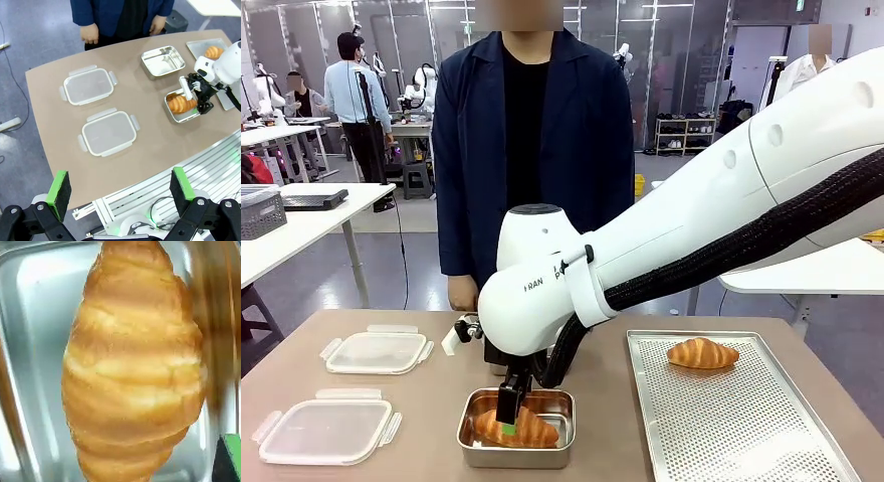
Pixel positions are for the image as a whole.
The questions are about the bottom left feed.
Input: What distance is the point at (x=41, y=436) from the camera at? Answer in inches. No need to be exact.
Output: Approx. 9 inches
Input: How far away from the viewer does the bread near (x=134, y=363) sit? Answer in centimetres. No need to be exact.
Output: Approx. 16 centimetres
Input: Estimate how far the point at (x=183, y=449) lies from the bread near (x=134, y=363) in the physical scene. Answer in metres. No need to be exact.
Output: Approx. 0.08 metres
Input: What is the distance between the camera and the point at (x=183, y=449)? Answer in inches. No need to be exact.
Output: Approx. 9 inches
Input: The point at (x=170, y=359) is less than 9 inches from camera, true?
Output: Yes
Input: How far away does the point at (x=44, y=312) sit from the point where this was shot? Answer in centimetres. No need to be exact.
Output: Approx. 19 centimetres
